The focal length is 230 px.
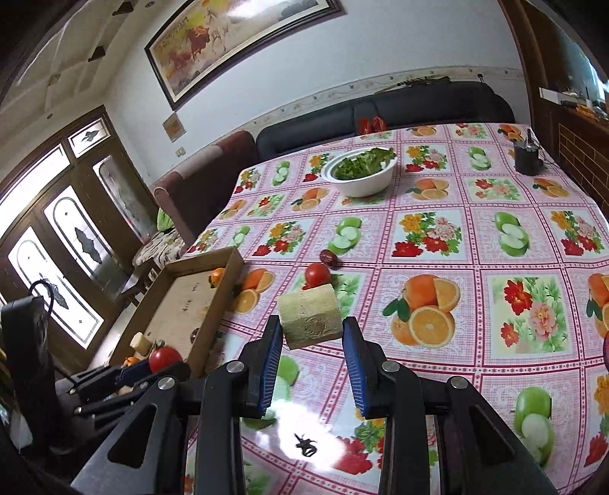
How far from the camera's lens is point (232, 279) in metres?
0.36

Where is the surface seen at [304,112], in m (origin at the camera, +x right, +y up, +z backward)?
(-0.051, 1.168, -1.558)

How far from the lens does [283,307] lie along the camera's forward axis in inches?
4.74

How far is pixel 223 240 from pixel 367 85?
1.53 metres

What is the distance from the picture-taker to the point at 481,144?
0.37 meters

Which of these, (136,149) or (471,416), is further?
(136,149)

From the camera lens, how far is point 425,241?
0.28 meters

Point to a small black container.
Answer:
(527, 156)

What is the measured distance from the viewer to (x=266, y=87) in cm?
148.2

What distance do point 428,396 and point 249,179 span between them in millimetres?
698

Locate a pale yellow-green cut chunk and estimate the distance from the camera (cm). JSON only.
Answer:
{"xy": [309, 322], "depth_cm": 11.6}

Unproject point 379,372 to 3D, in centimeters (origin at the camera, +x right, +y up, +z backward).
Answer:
(2.4, -3.9, -7.4)

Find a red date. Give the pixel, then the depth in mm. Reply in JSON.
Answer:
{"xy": [329, 257], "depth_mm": 302}

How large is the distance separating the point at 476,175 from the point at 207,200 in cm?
156.3

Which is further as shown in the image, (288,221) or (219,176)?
(219,176)

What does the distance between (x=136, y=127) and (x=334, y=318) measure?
353.2cm

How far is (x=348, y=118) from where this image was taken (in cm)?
128.8

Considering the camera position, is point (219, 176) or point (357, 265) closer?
point (357, 265)

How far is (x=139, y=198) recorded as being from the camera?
8.663 feet

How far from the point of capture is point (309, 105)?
151.0 centimetres
